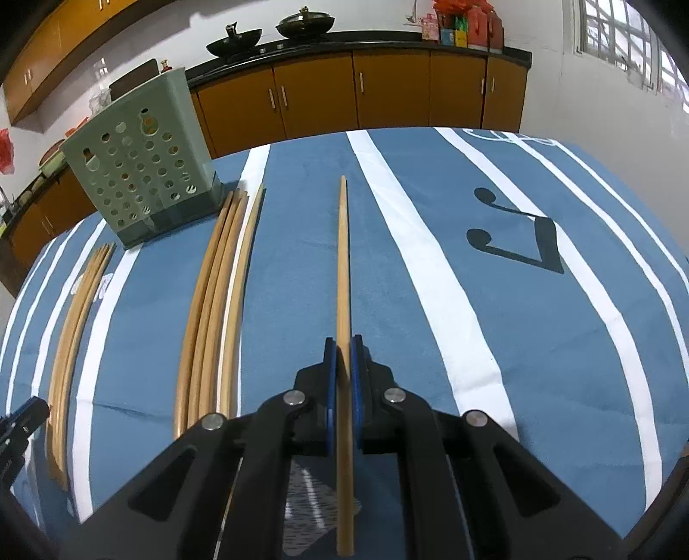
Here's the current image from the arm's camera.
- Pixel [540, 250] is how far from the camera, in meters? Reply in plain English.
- The depth of pixel [540, 250] is 0.16m.
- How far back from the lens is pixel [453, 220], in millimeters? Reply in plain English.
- From where the picture was taken, pixel [453, 220] is about 187mm away.
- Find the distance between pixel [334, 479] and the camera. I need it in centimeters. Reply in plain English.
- Measured from the camera, pixel [334, 479] is 9cm away.
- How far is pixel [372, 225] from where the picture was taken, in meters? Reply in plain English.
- In this image, the depth of pixel [372, 225] is roughly 0.19m.
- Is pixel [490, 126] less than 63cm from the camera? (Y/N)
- N
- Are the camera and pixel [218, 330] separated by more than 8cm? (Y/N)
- Y
